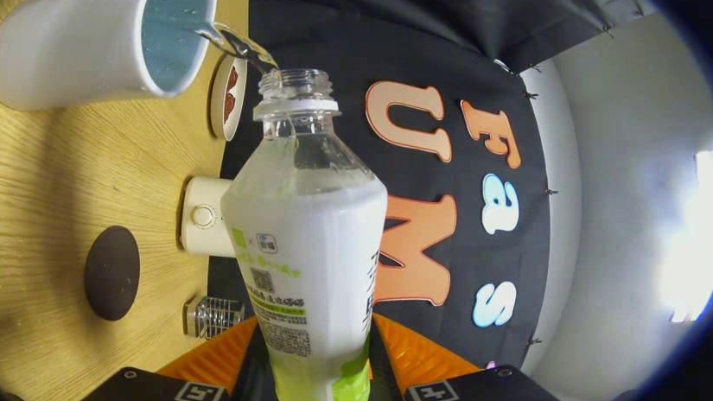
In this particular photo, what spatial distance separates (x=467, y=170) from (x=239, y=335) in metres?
0.895

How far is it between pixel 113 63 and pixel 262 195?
0.061 meters

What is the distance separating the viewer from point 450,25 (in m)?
0.972

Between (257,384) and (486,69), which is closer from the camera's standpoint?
(257,384)

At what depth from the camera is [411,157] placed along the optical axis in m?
0.791

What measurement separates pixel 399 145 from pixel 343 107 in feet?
0.654

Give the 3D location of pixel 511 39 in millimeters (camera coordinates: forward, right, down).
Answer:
(1052, 829, -922)

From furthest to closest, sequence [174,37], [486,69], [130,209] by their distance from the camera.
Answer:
[486,69]
[130,209]
[174,37]

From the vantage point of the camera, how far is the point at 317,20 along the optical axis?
811 millimetres

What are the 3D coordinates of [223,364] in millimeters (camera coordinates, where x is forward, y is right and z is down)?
(83, -49, 74)

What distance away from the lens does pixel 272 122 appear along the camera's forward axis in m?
0.089

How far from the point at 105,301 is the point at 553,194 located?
5.301ft

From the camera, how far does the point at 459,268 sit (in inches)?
30.85

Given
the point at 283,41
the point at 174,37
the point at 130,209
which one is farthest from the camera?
the point at 283,41

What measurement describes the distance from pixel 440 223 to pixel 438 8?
3.218 ft

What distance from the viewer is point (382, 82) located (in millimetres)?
832

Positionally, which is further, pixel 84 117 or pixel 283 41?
pixel 283 41

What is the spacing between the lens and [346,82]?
783 millimetres

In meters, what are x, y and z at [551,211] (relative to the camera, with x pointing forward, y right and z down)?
(1.160, 0.974, 0.061)

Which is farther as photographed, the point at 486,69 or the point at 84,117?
the point at 486,69

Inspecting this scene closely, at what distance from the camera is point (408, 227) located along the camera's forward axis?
723 millimetres

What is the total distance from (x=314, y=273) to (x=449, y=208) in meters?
0.769

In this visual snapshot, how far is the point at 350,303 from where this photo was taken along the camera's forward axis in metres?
0.094
